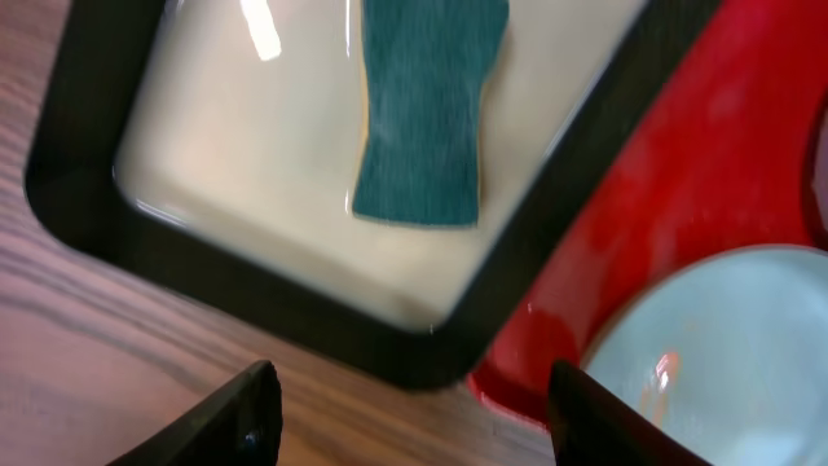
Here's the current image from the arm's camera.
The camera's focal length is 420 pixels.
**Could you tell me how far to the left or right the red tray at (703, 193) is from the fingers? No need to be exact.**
Around 14 cm to the right.

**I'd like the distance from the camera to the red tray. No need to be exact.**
Depth: 20 cm.

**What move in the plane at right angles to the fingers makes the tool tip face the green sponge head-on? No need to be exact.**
Needs 1 cm to the right and 7 cm up to point at the green sponge.

